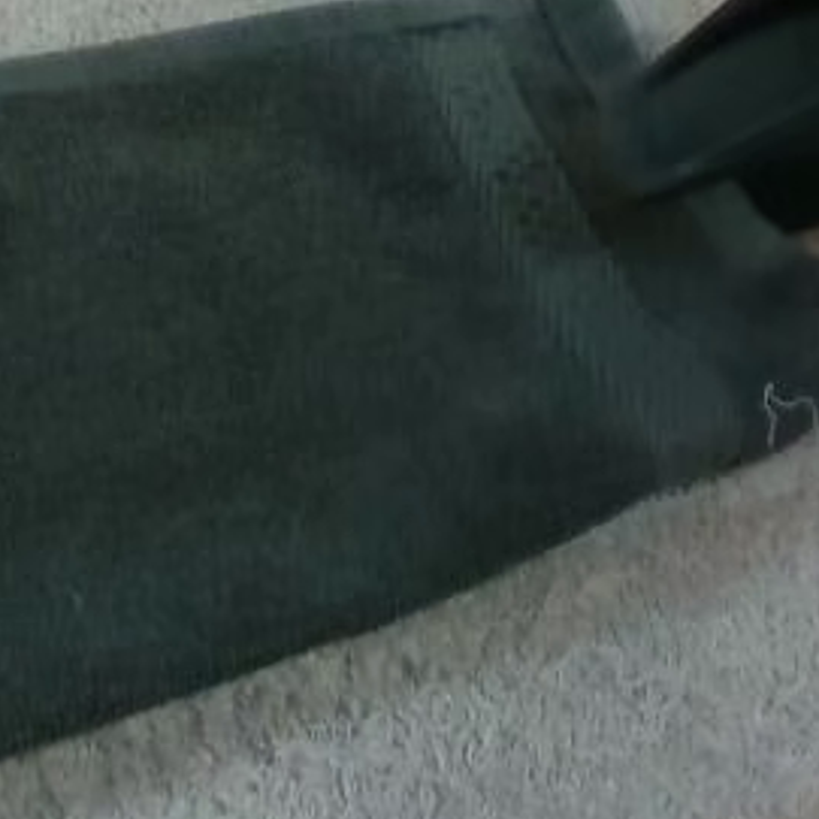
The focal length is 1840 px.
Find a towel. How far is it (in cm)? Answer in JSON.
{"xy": [152, 373], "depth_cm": 38.1}
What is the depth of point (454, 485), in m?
0.400
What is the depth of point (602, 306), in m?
0.431
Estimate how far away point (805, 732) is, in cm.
43.7
